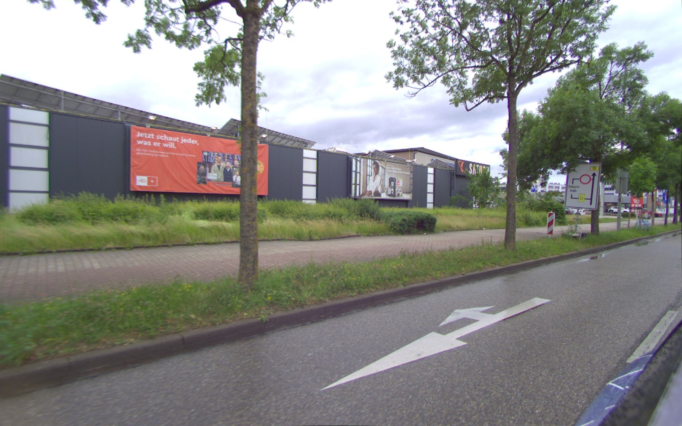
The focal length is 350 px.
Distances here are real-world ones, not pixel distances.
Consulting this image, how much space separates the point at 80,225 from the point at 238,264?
517cm

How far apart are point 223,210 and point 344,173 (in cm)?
1577

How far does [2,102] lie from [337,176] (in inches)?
764

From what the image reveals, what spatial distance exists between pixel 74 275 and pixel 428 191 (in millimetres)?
33186

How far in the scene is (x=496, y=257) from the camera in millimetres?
9497

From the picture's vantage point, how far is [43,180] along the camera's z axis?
16.3 meters

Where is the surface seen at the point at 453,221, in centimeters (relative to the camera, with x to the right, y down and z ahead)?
(696, 72, 2098)

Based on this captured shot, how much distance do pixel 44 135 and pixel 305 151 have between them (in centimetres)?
1485

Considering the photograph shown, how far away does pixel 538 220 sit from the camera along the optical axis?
27.2 metres

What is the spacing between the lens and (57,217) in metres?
10.7

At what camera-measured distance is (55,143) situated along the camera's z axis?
53.7 ft

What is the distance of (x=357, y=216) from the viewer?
16.8 meters

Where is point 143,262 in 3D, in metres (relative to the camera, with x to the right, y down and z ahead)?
(-4.16, 1.12, 7.61)

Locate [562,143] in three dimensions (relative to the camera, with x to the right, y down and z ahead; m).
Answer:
(11.03, -3.08, 17.19)

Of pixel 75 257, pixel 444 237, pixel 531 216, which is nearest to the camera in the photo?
pixel 75 257

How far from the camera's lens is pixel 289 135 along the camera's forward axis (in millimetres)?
27474

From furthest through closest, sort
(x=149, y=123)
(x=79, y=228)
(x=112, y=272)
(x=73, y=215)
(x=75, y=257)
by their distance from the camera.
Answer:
(x=149, y=123) > (x=73, y=215) > (x=79, y=228) > (x=75, y=257) > (x=112, y=272)

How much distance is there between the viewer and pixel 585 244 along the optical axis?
46.0ft

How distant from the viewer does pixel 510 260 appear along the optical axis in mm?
9642

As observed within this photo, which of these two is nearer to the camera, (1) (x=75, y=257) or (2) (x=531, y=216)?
(1) (x=75, y=257)

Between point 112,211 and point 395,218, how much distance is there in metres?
11.4

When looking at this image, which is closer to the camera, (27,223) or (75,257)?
(75,257)

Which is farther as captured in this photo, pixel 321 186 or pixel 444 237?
pixel 321 186
